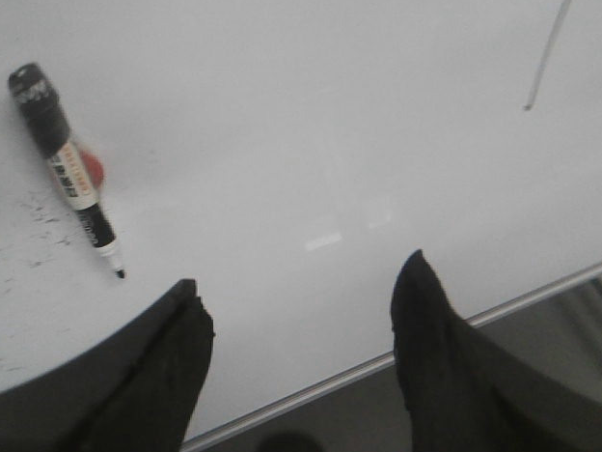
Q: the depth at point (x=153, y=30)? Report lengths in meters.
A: About 0.265 m from the camera.
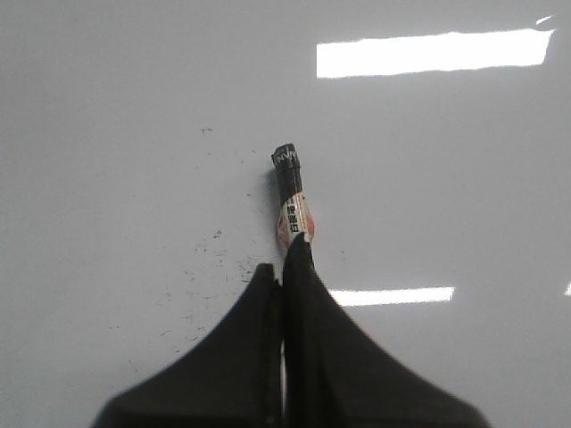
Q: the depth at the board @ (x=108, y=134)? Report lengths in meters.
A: About 0.376 m from the camera.
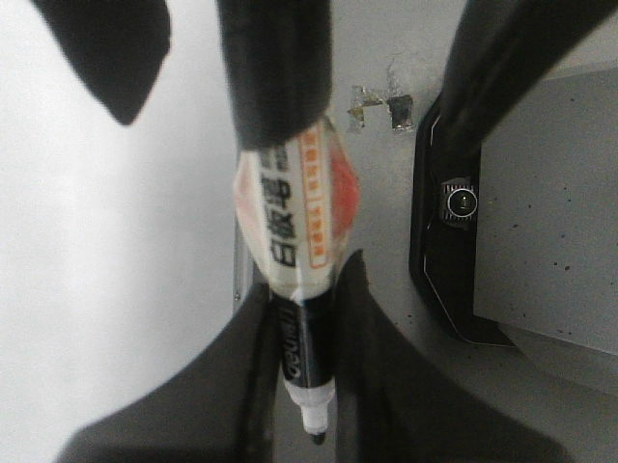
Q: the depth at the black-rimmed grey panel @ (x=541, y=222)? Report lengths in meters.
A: About 0.639 m from the camera.
